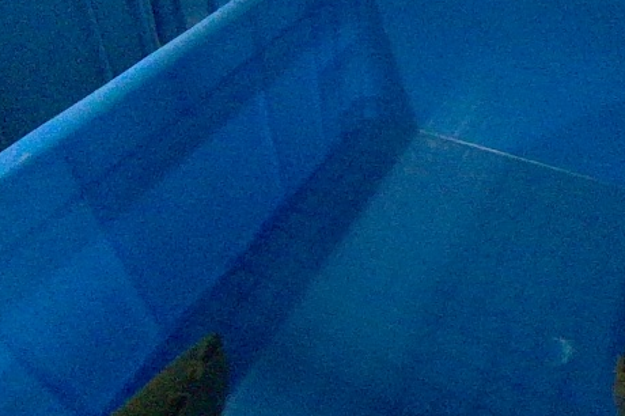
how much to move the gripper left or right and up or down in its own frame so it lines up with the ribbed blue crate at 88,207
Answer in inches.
5.7 inches left; 1.9 inches down
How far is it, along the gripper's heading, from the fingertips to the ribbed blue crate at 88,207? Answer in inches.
5.9 inches
